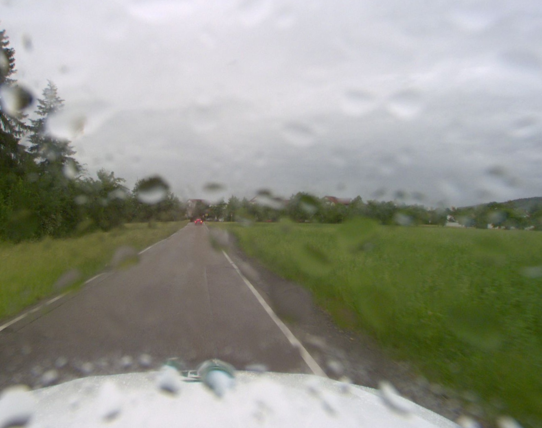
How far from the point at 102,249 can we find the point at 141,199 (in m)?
46.6

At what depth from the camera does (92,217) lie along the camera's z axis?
4387 cm

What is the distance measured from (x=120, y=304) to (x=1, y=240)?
22136 millimetres

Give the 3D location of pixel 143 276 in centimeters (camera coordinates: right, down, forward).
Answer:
(-362, 172, 1060)

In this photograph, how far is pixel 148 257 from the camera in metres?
16.3

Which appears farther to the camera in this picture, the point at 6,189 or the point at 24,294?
the point at 6,189

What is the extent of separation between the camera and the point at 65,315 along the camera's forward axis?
5.96 m

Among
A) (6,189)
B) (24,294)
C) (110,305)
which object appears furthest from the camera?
(6,189)

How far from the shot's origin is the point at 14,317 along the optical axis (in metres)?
5.93

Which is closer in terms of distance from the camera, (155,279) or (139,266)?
(155,279)

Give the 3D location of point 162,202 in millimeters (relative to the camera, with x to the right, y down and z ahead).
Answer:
(-17477, -1845, 60604)

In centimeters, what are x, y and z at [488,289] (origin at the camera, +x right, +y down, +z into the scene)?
(301, 107, 640)

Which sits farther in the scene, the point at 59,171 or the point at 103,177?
the point at 103,177

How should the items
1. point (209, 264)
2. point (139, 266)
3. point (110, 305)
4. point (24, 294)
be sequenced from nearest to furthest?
1. point (110, 305)
2. point (24, 294)
3. point (139, 266)
4. point (209, 264)

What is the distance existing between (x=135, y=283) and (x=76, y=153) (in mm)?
30656

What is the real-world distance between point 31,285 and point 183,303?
12.8ft

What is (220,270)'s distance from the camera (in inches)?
482

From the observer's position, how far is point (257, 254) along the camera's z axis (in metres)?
16.6

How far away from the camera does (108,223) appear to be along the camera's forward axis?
144ft

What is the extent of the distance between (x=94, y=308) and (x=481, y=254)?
10.6m

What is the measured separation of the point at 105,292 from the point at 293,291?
4234mm

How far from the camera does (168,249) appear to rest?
20.6 meters

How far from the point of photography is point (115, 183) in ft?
149
